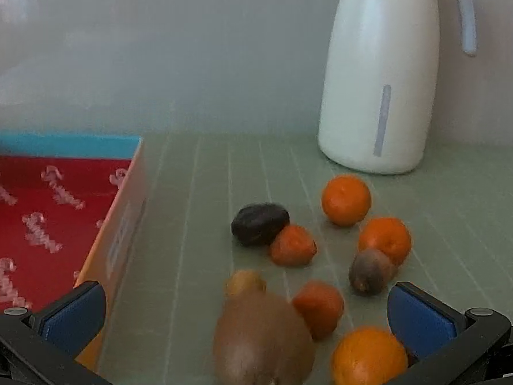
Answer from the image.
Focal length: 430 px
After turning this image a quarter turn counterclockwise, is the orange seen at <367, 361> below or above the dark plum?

above

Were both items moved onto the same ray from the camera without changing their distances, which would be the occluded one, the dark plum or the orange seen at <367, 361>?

the dark plum

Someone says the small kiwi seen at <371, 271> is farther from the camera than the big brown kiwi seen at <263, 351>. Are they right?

yes

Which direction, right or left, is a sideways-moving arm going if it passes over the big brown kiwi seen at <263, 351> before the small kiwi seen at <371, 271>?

right

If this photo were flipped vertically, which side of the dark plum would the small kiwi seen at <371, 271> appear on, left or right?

right

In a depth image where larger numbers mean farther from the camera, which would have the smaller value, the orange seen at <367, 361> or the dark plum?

the orange

